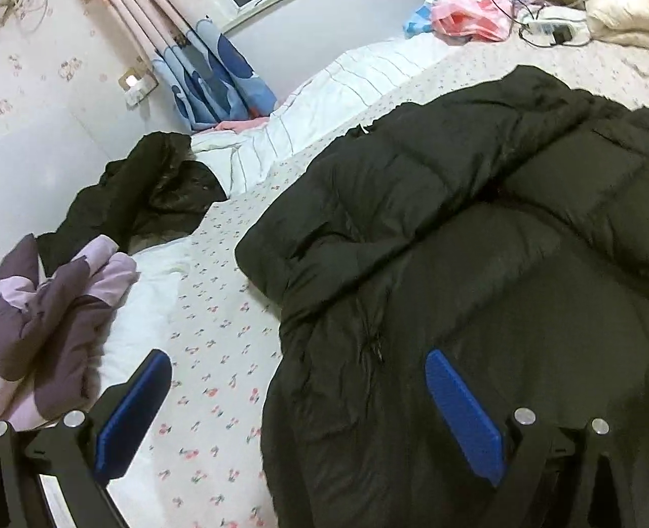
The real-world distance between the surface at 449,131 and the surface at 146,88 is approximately 123 centimeters.
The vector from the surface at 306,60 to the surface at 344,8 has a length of 30 centimeters.
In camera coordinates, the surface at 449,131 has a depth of 27 centimeters.
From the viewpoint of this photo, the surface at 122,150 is 108 centimeters away.
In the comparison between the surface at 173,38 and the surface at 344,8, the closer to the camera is the surface at 173,38.
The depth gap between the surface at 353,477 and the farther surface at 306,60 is 90 centimeters.
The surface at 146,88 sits 96 centimeters from the camera.
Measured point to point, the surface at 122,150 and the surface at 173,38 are 54 centimeters apart.
